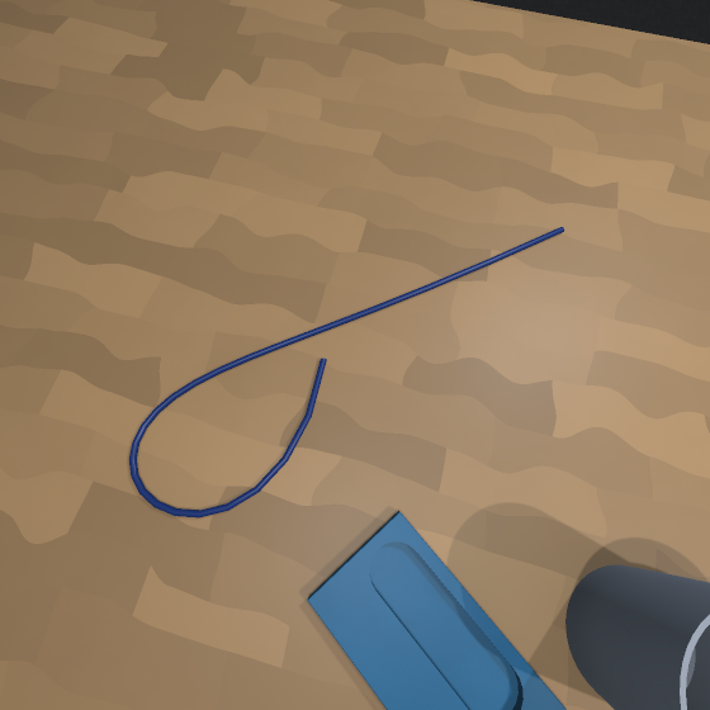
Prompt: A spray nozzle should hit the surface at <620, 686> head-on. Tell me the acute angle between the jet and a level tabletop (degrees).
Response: 2 degrees.

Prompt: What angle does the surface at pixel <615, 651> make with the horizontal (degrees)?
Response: 88 degrees.

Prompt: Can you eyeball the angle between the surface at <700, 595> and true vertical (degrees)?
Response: 2 degrees.

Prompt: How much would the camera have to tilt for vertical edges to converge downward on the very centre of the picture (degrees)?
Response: 18 degrees.

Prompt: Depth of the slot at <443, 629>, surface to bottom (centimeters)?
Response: 0.8cm.

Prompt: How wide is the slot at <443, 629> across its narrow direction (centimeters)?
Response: 3.4cm.

